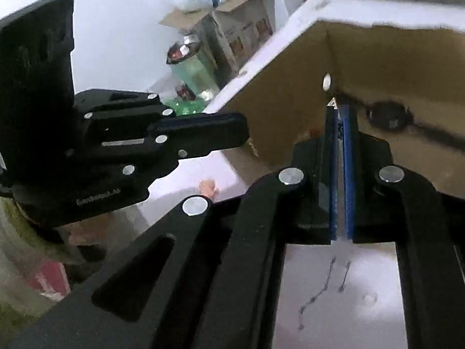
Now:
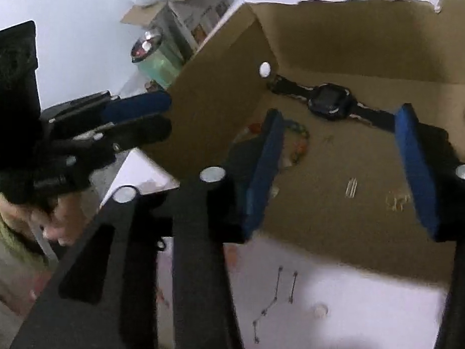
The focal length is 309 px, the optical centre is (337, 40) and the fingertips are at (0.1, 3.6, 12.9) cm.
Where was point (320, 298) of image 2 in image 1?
[371, 288]
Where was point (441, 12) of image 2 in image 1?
out of view
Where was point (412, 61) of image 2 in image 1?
[464, 87]
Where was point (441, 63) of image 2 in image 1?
out of view
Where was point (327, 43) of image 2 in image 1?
[389, 64]
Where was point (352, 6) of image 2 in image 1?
[420, 33]
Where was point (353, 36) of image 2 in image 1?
[414, 60]
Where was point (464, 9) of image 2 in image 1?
out of view
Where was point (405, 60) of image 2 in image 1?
[458, 86]
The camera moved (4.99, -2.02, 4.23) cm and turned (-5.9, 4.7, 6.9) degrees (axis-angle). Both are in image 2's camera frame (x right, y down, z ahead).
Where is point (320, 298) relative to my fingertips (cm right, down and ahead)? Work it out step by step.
Match in image 1: (371, 288)
Lens distortion: too large to triangulate
Estimated depth ≈ 18.7 cm
Right of the camera ≈ -1.4 cm
Down from the camera ≈ 21.2 cm
Offset = (right, down, depth) - fingertips = (-1.4, 21.2, 18.7) - (0.1, 3.6, 12.9) = (-1.5, 17.6, 5.8) cm
Between the fingers? no
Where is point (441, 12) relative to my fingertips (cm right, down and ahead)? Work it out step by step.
Match in image 1: out of view, so can't triangulate
Estimated depth ≈ 26.8 cm
Right of the camera ≈ 9.5 cm
Down from the camera ≈ -2.5 cm
Offset = (right, down, depth) - fingertips = (9.5, -2.5, 26.8) - (0.1, 3.6, 12.9) = (9.4, -6.1, 13.9) cm
Between the fingers? no
